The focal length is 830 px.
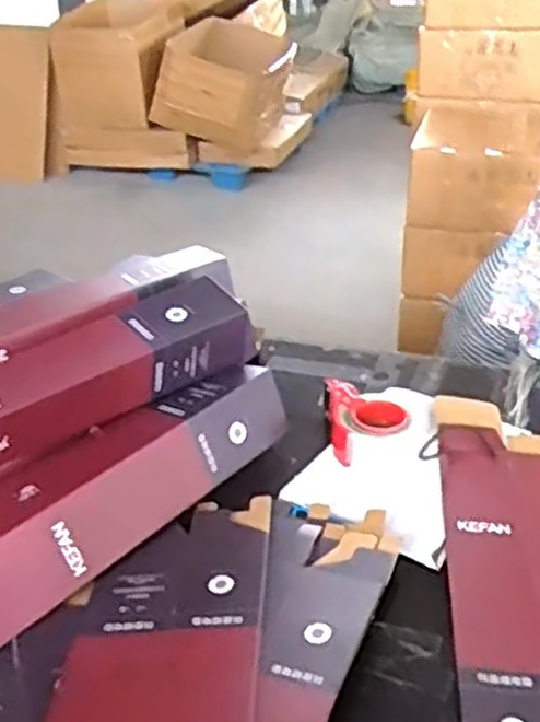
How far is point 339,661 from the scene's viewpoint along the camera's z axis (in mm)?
829

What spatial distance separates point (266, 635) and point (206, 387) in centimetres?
37.2

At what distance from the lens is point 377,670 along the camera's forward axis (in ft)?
2.848

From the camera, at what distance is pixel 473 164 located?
2018 millimetres

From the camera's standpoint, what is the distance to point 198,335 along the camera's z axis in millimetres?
1066

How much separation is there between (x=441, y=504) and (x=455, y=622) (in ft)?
0.586

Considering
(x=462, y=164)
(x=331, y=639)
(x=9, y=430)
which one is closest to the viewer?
(x=331, y=639)

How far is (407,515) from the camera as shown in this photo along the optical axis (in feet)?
3.355

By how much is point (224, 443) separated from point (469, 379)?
433mm

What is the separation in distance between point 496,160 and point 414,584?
1314mm

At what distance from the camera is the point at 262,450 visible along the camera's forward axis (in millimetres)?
1118

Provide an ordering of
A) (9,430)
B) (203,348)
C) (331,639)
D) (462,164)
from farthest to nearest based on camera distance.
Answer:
(462,164)
(203,348)
(9,430)
(331,639)

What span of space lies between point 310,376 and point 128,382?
1.212ft

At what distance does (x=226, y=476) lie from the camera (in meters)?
1.080

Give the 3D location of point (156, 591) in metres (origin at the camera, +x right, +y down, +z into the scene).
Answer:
(-0.122, 0.247, 0.925)

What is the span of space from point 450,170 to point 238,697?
5.103 feet

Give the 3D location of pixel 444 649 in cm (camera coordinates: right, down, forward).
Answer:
(17.9, 29.3, 87.1)

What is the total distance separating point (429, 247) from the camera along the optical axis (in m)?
2.251

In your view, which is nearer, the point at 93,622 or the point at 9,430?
the point at 93,622

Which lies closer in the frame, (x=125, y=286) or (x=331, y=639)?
(x=331, y=639)

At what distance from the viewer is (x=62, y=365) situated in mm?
1018

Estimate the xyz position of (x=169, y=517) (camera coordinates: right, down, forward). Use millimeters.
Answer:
(-119, 186, 1014)
